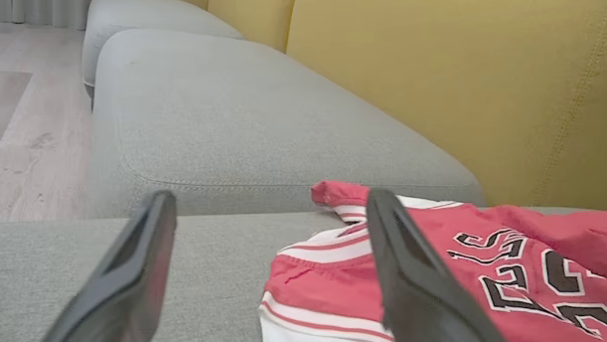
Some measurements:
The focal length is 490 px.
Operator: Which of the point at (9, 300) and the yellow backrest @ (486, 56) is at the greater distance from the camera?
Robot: The yellow backrest @ (486, 56).
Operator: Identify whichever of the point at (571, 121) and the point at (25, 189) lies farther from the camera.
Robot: The point at (25, 189).
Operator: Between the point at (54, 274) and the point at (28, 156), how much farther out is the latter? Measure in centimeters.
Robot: 97.3 cm.
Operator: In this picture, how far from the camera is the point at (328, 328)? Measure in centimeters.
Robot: 27.9 cm.
